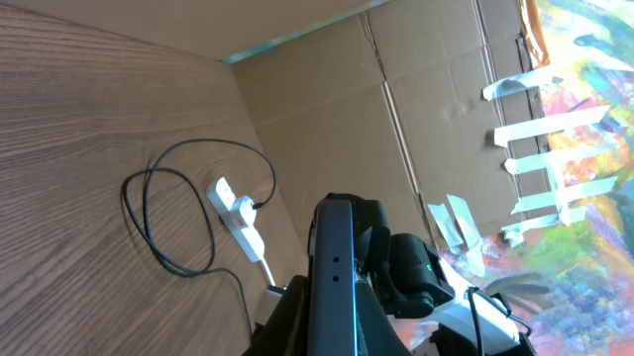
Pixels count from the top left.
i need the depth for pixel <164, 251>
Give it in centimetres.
45.8 cm
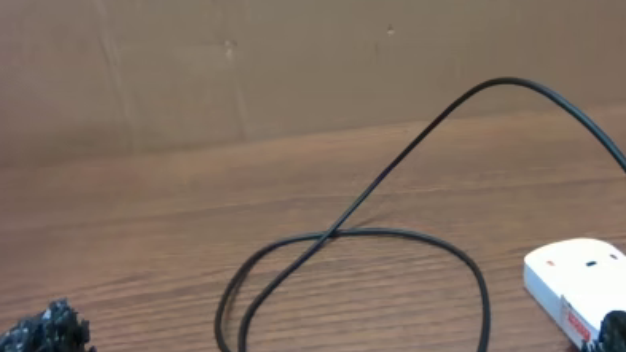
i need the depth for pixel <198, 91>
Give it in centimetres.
63.7 cm
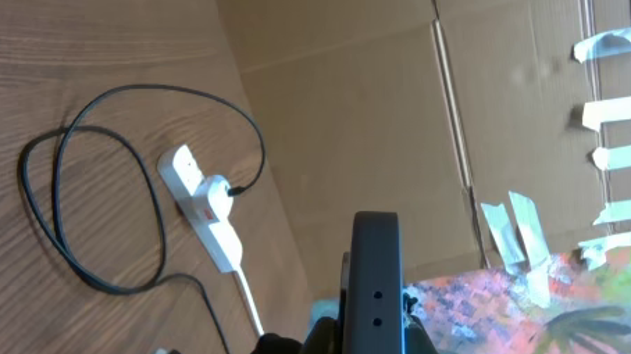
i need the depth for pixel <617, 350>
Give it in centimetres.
109.3 cm
